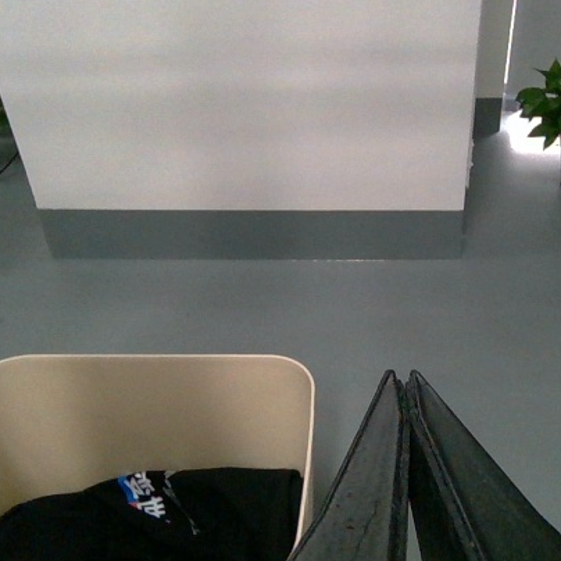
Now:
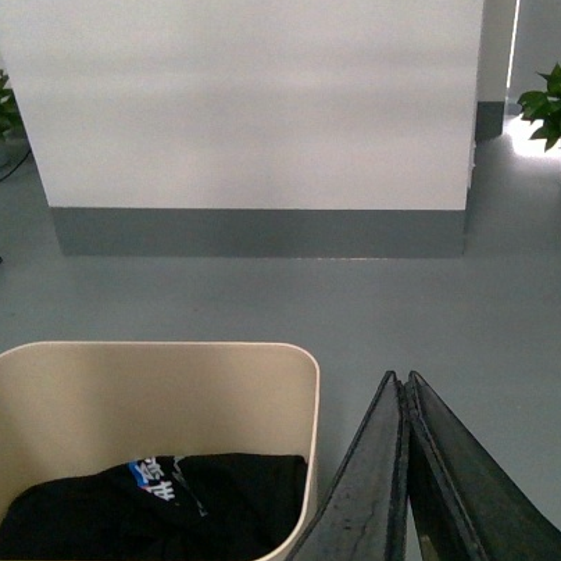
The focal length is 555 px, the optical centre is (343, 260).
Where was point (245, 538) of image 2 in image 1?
[238, 558]
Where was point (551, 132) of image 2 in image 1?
[550, 130]
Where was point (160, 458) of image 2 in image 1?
[150, 473]
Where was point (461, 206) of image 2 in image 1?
[460, 206]
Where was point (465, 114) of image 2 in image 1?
[463, 112]
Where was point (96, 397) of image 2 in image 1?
[83, 411]
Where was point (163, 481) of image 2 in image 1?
[153, 496]
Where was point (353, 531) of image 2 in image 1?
on the gripper
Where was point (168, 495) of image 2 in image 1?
[159, 511]
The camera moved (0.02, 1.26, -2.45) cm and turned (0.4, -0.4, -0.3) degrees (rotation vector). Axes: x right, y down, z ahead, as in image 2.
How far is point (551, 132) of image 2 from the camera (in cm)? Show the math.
Match in image 1: (550, 130)
Lens distortion: small
Corrected for the turn = (550, 130) rotated by (-0.4, 0.4, 0.3) degrees = (555, 135)
Disparity in x = 555 − 551 = 4 px, too small to triangulate
Depth ≈ 141.3 cm
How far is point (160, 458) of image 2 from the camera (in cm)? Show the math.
Match in image 1: (150, 473)
Lens distortion: small
Corrected for the turn = (150, 473) rotated by (-0.4, 0.4, 0.3) degrees = (153, 476)
Disparity in y = 476 − 458 = 18 px
Pixels from centre = 476 − 260 = 216 px
Depth = (focal length × move down − pixels from centre × move ahead) / disparity = (555 × 1.26 − 216 × (-2.45)) / 18 = (699.3 − (-529.2)) / 18 = 1228.5 / 18 = 68.2 cm
